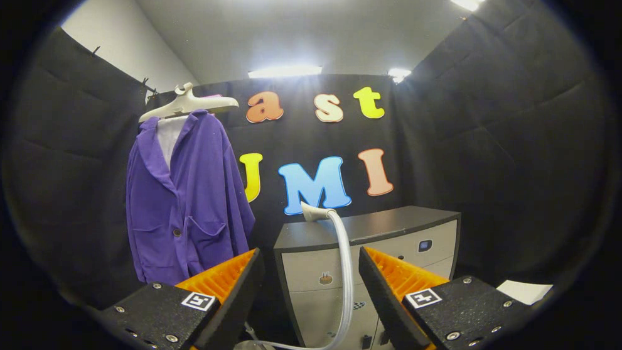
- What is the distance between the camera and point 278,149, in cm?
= 111.3
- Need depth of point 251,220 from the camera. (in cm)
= 55.4
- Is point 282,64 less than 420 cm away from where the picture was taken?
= Yes.
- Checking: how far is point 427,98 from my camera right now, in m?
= 0.964
